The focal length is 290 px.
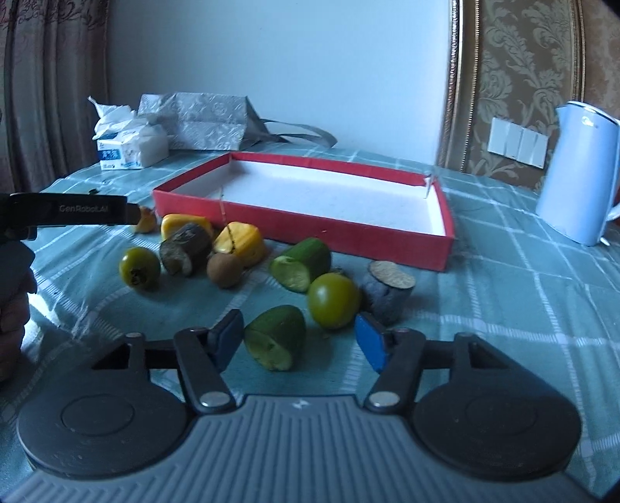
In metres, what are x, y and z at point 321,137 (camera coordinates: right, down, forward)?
(0.049, -0.241, 0.612)

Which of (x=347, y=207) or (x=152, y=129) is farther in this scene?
(x=152, y=129)

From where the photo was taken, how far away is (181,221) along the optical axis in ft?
0.821

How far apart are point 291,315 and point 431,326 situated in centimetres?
10.9

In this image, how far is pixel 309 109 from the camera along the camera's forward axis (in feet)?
2.489

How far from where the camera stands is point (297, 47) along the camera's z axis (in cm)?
67.6

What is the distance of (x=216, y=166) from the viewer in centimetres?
40.9

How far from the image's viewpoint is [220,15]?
2.201 ft

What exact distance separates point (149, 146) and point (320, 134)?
362mm

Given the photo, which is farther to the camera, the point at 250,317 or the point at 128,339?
the point at 250,317

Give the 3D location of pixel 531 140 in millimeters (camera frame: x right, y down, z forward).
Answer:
(578, -263, 509)

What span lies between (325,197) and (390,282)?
211 millimetres

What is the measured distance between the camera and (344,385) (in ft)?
0.473

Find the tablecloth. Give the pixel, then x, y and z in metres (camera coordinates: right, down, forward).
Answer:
[523,310], at (0.198, 0.057, 0.194)

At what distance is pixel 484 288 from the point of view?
0.219m

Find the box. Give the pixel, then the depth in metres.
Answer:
[349, 228], 0.239 metres

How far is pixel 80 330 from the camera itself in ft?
0.523

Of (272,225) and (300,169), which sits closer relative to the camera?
(272,225)

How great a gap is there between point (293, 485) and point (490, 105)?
0.769m
